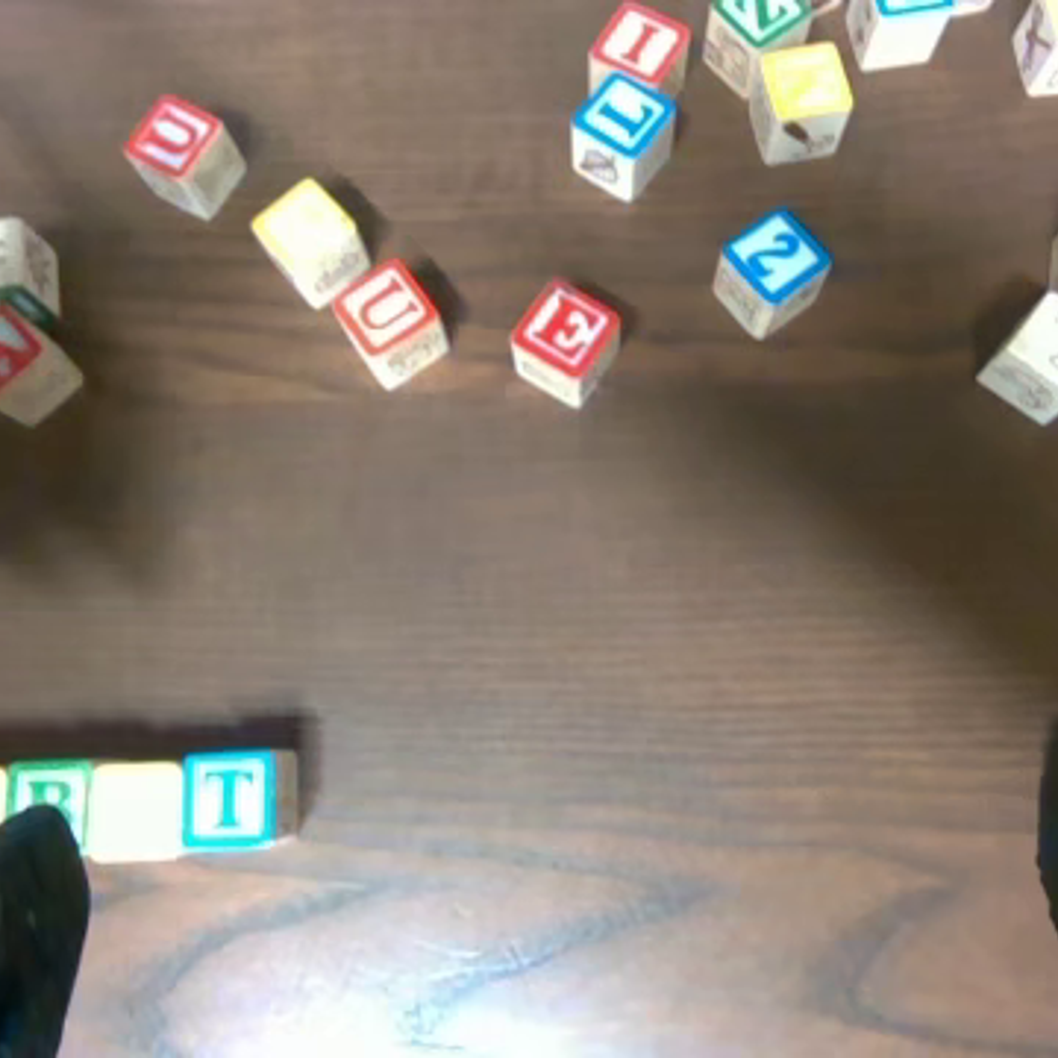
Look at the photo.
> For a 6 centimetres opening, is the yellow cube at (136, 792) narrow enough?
yes
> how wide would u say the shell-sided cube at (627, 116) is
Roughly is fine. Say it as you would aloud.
four centimetres
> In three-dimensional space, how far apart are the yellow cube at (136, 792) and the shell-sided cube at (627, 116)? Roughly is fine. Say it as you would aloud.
thirty centimetres
